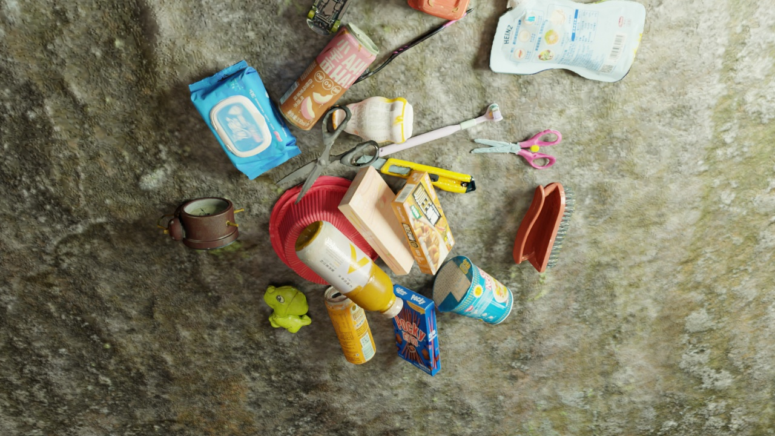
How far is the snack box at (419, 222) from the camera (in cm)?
84.6
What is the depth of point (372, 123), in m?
0.739
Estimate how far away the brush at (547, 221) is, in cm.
87.5
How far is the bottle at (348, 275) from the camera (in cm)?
81.9
